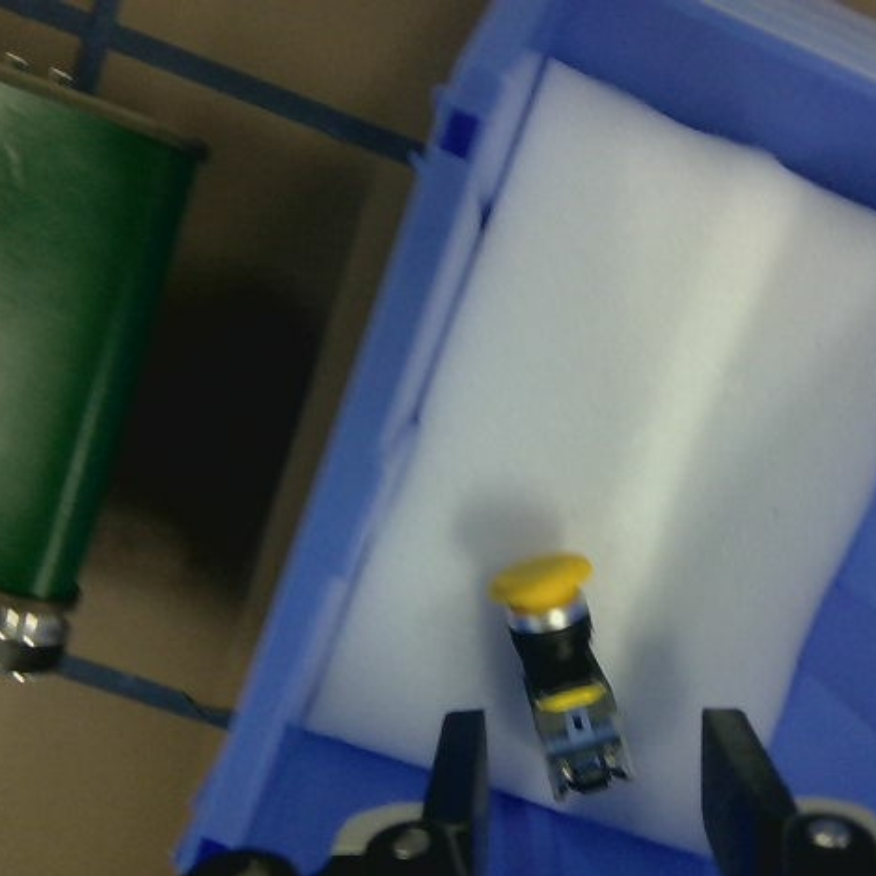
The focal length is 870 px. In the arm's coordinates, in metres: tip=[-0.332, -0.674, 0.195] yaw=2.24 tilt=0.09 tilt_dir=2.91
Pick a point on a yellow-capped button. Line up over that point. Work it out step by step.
Yellow-capped button: at (539, 586)
Going straight down, the gripper lands at: (535, 590)
Error right in the picture: about 0.002 m
Error up in the picture: about 0.001 m
Picture right, in the arm's axes = (cos(yaw), sin(yaw)) = (cos(2.24), sin(2.24)) = (-0.620, 0.784)
Picture up, in the arm's axes = (-sin(yaw), cos(yaw)) = (-0.784, -0.620)
Move = error right * picture right + error up * picture up = 0.002 * (-0.620, 0.784) + 0.001 * (-0.784, -0.620) = (-0.002, 0.001) m
Goal = tip + move = (-0.332, -0.674) + (-0.002, 0.001) = (-0.334, -0.673) m
Distance to move = sqrt((-0.002)^2 + 0.001^2) = 0.002 m
Lined up before moving (within 0.02 m)? 0.002 < 0.02, so yes
